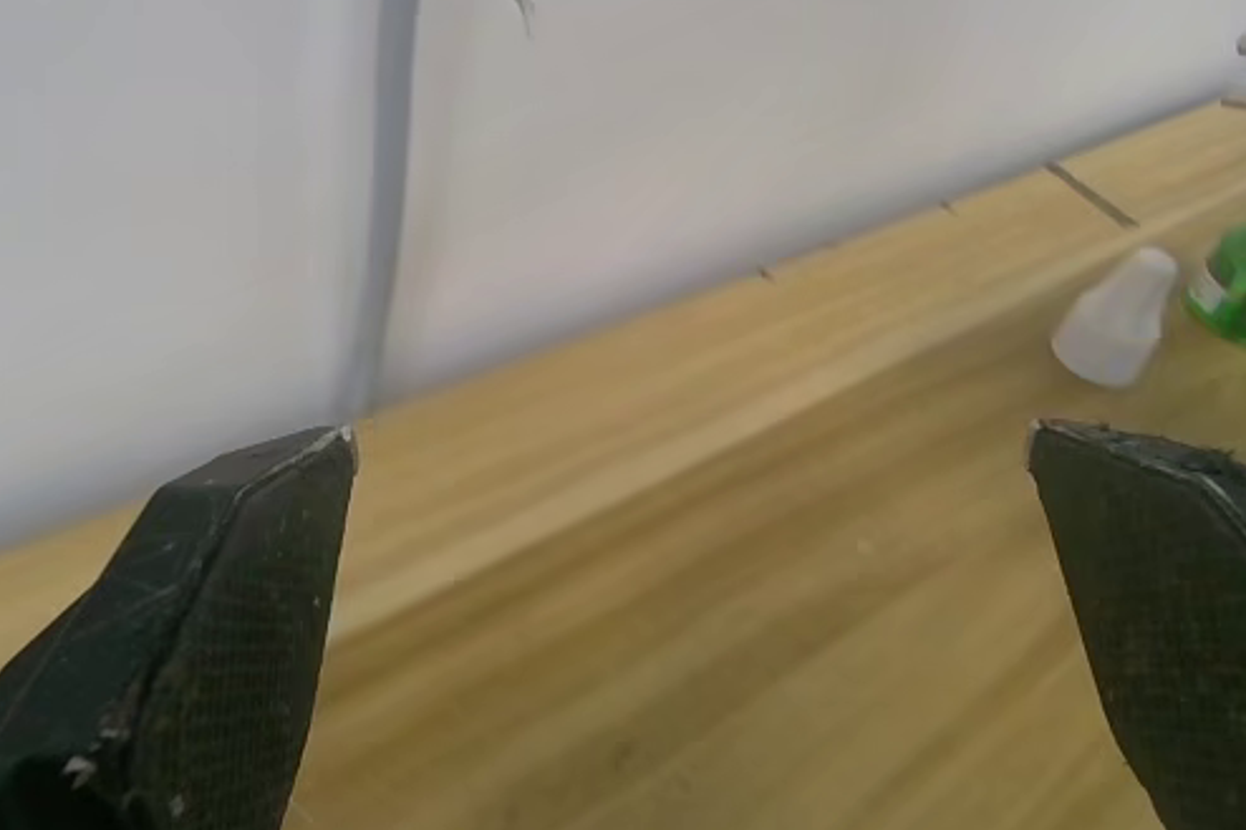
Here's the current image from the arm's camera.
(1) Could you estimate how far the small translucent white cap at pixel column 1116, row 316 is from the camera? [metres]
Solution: 0.301
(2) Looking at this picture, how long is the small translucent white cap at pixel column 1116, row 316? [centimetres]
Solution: 4.4
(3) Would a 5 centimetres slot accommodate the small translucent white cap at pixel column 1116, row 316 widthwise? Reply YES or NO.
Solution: YES
